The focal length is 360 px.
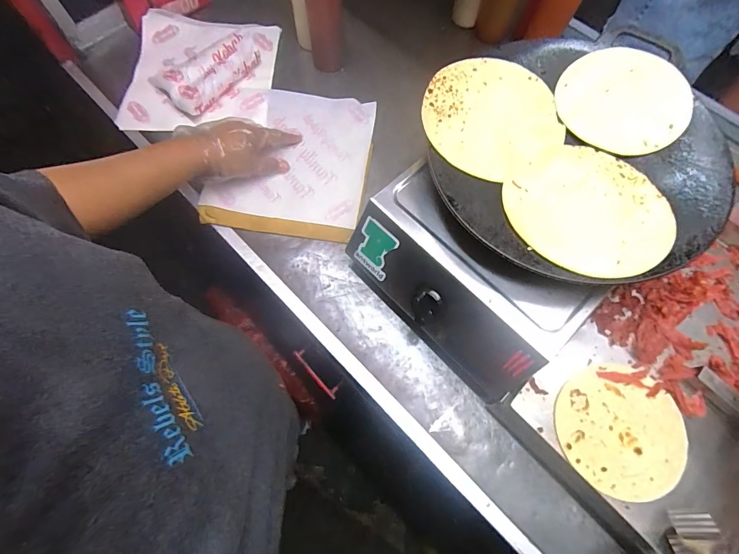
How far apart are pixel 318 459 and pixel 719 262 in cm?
126.4

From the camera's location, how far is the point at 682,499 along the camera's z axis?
1.370 ft

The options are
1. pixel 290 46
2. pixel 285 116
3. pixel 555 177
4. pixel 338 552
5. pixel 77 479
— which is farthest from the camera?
pixel 338 552

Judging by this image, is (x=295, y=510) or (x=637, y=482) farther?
(x=295, y=510)

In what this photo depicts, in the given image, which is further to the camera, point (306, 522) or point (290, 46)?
point (306, 522)

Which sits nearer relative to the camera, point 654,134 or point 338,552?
point 654,134

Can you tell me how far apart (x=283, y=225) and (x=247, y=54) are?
34.7cm

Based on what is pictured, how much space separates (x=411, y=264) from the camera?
0.448m

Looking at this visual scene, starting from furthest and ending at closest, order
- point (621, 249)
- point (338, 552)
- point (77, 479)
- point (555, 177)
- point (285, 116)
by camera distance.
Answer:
point (338, 552) → point (285, 116) → point (555, 177) → point (621, 249) → point (77, 479)

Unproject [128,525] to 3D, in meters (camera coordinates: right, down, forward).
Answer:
(-0.130, 0.134, 0.196)

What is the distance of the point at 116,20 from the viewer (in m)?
0.684

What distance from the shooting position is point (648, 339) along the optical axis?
0.463m

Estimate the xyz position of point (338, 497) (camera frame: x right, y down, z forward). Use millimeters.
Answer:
(-109, 772, 1277)

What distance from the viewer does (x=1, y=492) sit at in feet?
0.507

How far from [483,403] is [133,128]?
27.95 inches

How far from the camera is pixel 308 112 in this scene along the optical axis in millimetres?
640

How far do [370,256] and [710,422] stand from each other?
47.0cm

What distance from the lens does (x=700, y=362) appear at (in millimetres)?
451

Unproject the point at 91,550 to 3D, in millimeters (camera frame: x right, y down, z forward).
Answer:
(-133, 131, 174)

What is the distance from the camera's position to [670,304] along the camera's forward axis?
1.569ft

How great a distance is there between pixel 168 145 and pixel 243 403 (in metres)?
0.370

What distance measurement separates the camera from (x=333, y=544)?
1191mm

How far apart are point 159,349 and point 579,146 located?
0.496 m
